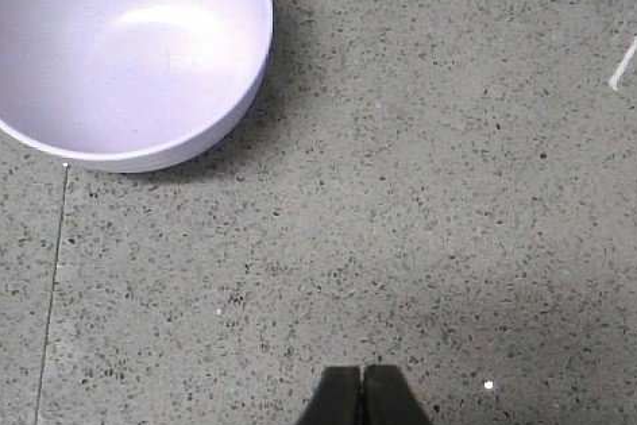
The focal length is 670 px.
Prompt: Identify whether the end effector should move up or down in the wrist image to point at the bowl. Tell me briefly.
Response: Shift up.

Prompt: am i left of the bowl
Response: No

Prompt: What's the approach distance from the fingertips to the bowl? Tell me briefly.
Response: Something like 24.9 centimeters.

